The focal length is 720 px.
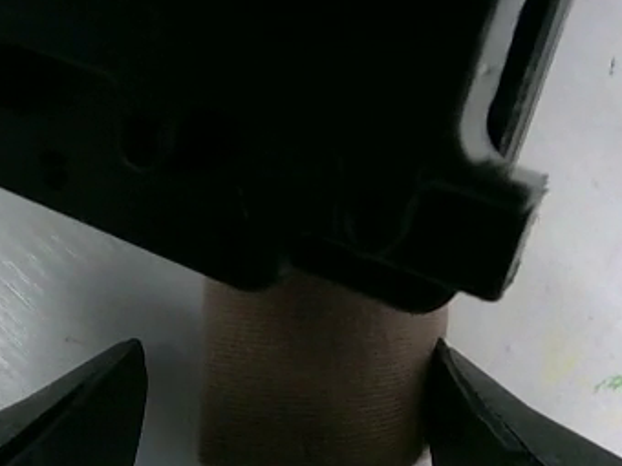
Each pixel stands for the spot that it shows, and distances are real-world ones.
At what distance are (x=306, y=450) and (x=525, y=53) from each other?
8.3 centimetres

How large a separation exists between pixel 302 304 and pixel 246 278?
5.5 centimetres

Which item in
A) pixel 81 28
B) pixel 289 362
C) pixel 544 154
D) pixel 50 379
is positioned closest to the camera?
pixel 81 28

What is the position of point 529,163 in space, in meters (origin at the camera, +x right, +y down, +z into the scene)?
(0.053, -0.017, 0.176)

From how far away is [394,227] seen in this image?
52 millimetres

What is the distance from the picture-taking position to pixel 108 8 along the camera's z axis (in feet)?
0.19

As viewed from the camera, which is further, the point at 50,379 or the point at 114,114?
the point at 50,379

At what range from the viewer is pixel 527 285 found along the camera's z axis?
17.4 centimetres

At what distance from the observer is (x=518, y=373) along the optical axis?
0.17 metres

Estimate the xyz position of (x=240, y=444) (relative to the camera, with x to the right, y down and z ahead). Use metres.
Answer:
(-0.012, 0.037, 0.124)

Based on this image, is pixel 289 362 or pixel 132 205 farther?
pixel 289 362

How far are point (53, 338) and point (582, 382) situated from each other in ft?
0.41

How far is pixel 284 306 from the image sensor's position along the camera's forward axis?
118 mm

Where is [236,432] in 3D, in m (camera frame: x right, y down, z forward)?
(-0.013, 0.035, 0.124)

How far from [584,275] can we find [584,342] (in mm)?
17

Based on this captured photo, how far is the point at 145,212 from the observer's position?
0.218 feet

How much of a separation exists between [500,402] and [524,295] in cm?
7.2

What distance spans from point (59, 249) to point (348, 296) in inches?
2.66

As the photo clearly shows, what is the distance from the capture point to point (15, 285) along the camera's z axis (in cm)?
14.9

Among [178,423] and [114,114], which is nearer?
[114,114]

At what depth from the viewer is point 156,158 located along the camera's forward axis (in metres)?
0.06

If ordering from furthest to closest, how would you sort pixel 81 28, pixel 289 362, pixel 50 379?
pixel 50 379 → pixel 289 362 → pixel 81 28

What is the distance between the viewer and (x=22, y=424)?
0.315 ft
